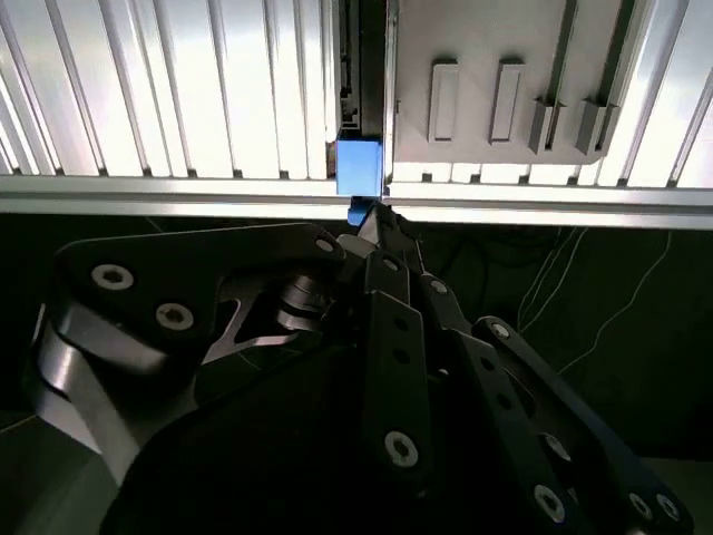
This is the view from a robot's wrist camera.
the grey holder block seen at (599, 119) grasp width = 0.02 m
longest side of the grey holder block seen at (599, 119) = 0.03 m
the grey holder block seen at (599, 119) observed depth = 0.30 m
